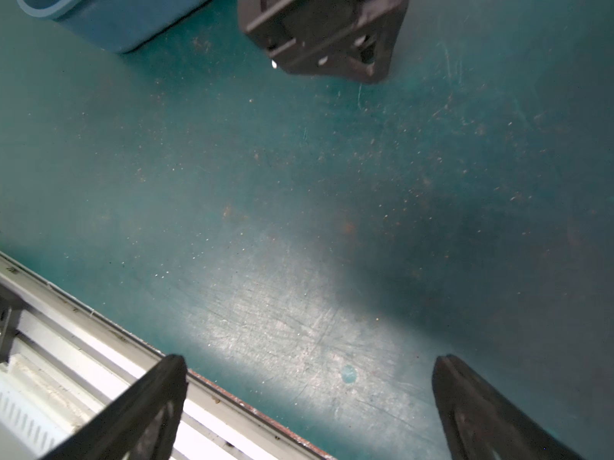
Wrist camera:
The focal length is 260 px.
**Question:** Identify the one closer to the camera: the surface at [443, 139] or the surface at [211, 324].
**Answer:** surface at [443, 139]

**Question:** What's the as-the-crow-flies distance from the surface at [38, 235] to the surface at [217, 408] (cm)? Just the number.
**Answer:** 26.6

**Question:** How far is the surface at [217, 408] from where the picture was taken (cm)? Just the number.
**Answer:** 20.4

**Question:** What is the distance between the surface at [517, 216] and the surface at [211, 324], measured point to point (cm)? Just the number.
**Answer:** 23.0

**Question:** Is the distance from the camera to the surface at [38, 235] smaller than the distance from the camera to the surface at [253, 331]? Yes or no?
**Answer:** No

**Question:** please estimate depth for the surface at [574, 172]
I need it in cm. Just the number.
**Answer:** 15.7

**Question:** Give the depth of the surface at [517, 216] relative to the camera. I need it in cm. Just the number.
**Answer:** 16.3

